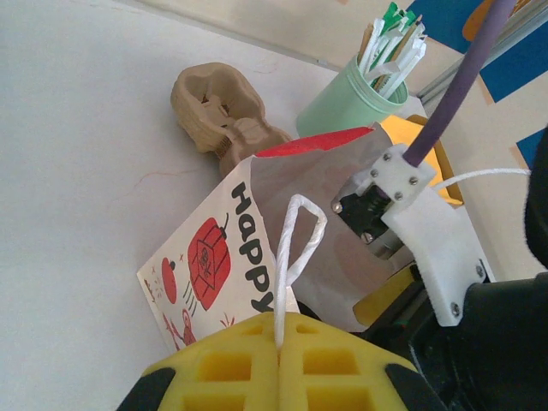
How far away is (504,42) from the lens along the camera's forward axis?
2.519 feet

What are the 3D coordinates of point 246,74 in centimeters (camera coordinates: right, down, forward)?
(-4.9, -22.7, 58.3)

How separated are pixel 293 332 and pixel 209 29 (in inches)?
24.76

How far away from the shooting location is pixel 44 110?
0.384 meters

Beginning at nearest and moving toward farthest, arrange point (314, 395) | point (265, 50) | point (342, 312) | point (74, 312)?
point (314, 395) → point (342, 312) → point (74, 312) → point (265, 50)

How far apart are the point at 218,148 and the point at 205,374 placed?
376 millimetres

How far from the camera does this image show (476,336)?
0.435ft

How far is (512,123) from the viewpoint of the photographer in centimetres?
76.0

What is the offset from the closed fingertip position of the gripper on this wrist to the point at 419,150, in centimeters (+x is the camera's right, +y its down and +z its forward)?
(5.5, -5.6, 3.7)

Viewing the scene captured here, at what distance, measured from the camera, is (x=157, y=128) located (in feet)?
1.472

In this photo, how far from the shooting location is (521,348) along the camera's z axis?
0.120m

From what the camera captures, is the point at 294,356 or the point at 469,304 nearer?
the point at 294,356

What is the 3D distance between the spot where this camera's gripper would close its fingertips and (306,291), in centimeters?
22.6

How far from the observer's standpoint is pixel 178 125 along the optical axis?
467mm

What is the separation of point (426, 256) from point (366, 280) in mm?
139

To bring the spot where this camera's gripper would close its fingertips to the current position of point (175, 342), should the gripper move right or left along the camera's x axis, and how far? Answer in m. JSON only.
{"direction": "left", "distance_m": 0.091}

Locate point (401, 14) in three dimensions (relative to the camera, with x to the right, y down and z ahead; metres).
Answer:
(0.177, -0.267, 0.466)

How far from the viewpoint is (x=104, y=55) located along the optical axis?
1.490ft

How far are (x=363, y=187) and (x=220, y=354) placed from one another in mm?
100

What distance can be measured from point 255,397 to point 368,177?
0.358 feet

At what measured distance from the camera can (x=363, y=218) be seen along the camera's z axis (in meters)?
0.154

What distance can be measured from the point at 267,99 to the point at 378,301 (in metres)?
0.436

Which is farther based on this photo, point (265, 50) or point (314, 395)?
point (265, 50)

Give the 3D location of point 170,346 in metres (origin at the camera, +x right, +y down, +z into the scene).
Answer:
(-0.102, 0.139, 0.328)

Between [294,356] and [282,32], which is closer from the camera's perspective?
[294,356]

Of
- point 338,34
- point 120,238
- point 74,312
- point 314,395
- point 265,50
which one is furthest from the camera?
point 338,34

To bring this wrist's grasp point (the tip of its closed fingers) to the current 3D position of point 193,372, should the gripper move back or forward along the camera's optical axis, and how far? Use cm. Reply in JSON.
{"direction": "back", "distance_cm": 3.1}
